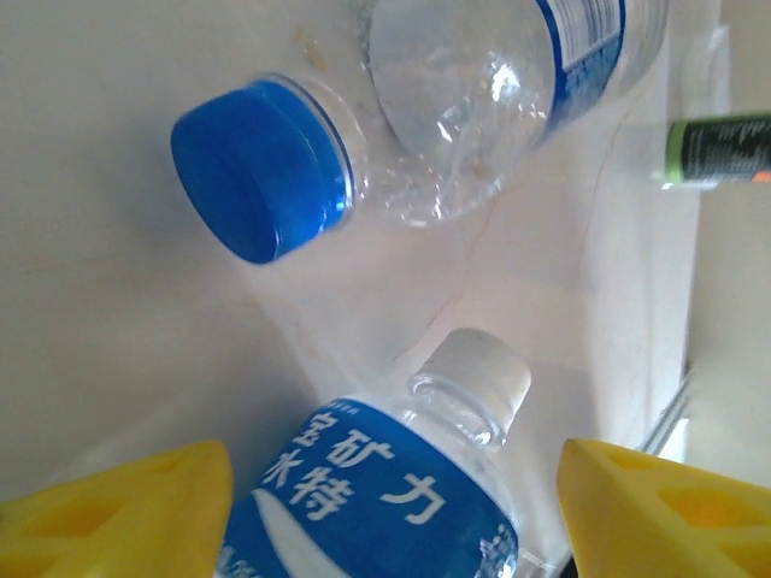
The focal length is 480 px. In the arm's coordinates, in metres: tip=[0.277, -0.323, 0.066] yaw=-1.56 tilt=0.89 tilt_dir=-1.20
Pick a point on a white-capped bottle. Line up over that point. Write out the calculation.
White-capped bottle: at (398, 512)
Spot straight below the gripper: (382, 459)
Gap right in the image ≈ -0.003 m
Gap up in the image ≈ -0.007 m
Image right, in the arm's axes = (cos(yaw), sin(yaw)) = (cos(-1.56), sin(-1.56)) = (0.011, -1.000)
Image up, in the arm's axes = (-sin(yaw), cos(yaw)) = (1.000, 0.011)
Move = gap right * image right + gap up * image up = -0.003 * (0.011, -1.000) + (-0.007) * (1.000, 0.011) = (-0.007, 0.003) m
New position = tip + move = (0.277, -0.323) + (-0.007, 0.003) = (0.270, -0.320) m
Distance to move = sqrt((-0.007)^2 + 0.003^2) = 0.008 m
Lined up to begin with (within 0.02 m)? 0.008 < 0.02, so yes
